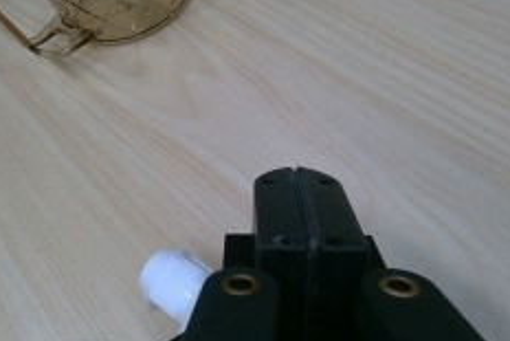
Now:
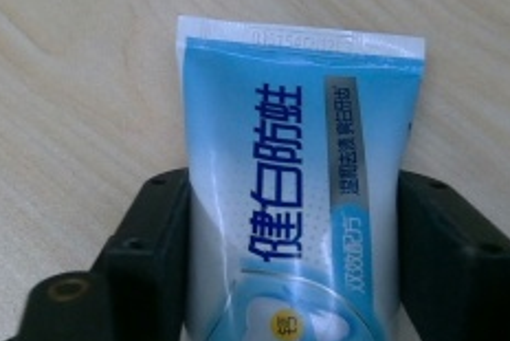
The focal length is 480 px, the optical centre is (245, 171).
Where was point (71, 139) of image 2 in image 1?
hidden
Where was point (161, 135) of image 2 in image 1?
hidden
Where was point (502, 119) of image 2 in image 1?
out of view
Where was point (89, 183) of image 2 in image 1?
hidden
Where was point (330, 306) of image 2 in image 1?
out of view
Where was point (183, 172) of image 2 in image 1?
on the gripper
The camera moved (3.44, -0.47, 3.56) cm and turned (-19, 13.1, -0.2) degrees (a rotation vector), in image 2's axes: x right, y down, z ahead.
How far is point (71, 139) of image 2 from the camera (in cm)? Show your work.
In image 1: hidden, so can't triangulate
Depth ≈ 11.9 cm
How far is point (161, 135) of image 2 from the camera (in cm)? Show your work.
In image 1: hidden, so can't triangulate
Depth ≈ 11.9 cm
